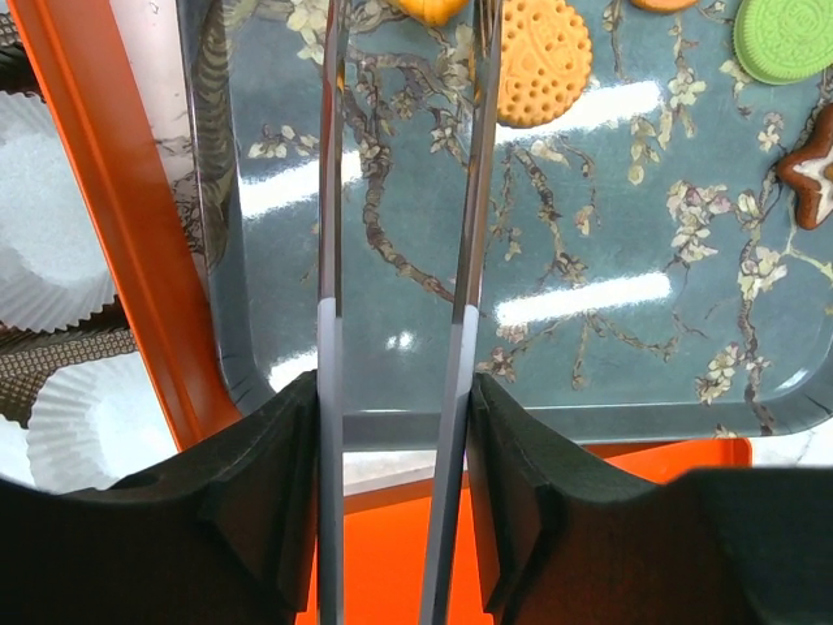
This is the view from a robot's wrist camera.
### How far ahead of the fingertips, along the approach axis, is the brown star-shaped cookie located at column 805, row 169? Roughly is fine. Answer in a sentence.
Measured along the approach axis, the fingertips are short of the brown star-shaped cookie located at column 805, row 169 by 0.11 m.

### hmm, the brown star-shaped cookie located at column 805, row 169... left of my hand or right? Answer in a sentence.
In the photo, the brown star-shaped cookie located at column 805, row 169 is found to the right of the gripper.

